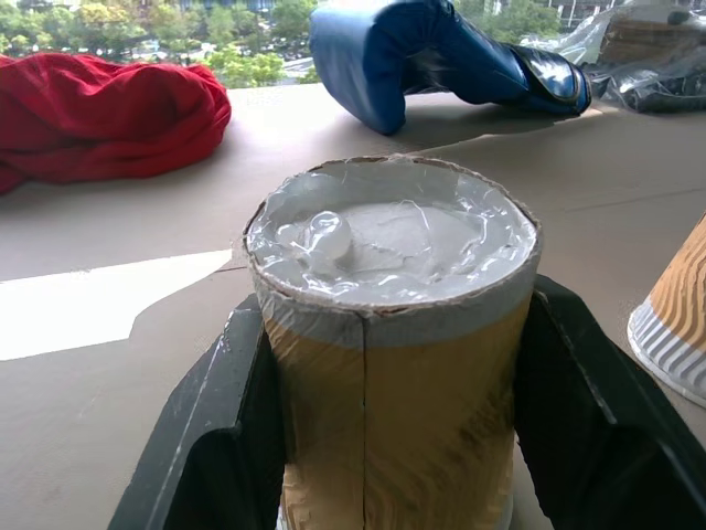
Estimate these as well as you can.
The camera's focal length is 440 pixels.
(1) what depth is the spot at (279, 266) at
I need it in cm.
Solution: 7.0
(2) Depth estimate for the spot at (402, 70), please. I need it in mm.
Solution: 349
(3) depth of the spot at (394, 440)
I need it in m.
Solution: 0.069
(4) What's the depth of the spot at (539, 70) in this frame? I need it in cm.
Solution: 39.6
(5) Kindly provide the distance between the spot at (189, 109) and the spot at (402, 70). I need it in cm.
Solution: 16.8
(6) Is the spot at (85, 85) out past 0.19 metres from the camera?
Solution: yes
